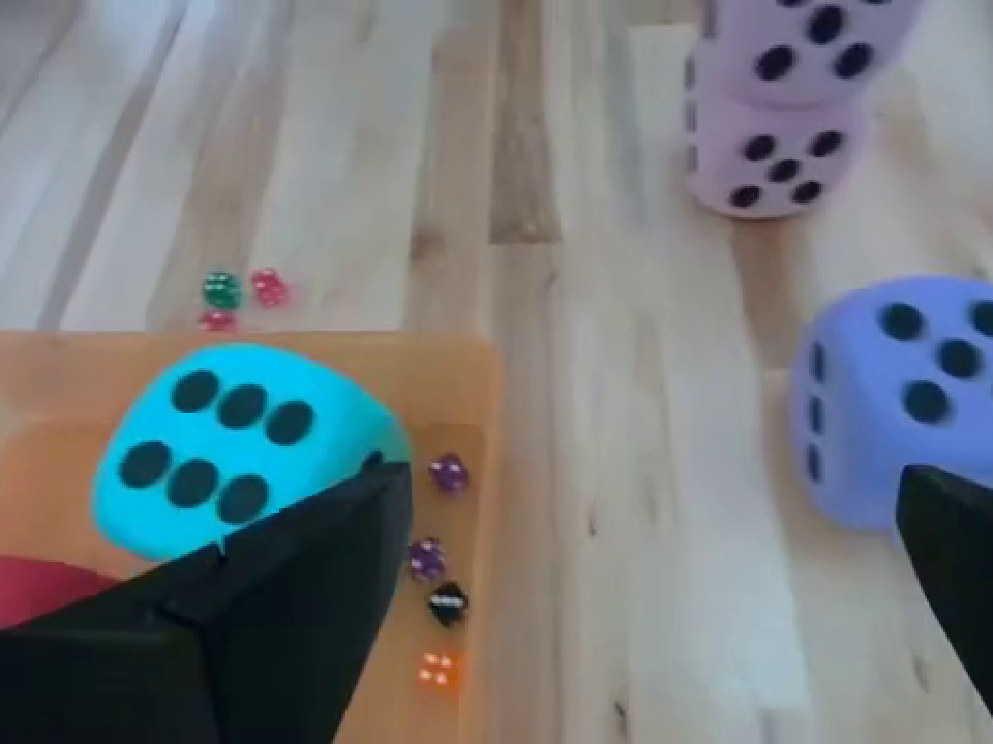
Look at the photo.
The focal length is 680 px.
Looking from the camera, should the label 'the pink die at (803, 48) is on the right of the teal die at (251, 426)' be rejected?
No.
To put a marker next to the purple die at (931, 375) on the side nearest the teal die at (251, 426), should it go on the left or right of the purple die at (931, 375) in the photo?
Left.
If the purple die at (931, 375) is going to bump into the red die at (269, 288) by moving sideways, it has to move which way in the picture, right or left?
Left.
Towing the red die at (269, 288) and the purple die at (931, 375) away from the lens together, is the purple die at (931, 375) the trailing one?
Yes.
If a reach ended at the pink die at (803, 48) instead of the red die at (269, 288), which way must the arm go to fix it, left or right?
Left.
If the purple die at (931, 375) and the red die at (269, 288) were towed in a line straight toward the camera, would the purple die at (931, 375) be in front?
Yes.
